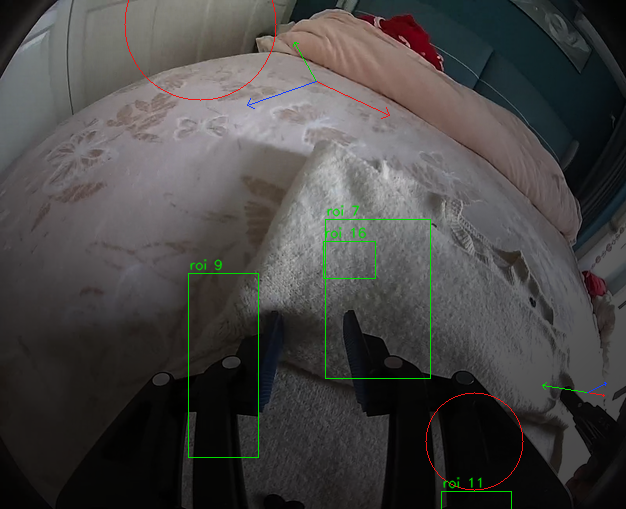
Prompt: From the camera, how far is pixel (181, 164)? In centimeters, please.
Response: around 17.4 centimetres

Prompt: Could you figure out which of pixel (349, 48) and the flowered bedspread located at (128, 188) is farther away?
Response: pixel (349, 48)

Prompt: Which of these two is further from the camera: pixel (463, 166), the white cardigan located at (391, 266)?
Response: pixel (463, 166)

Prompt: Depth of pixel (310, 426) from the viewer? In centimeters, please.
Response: around 10.0 centimetres

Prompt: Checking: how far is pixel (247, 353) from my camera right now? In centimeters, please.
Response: around 8.5 centimetres

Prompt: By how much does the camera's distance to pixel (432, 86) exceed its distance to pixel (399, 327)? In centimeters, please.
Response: around 39.3 centimetres

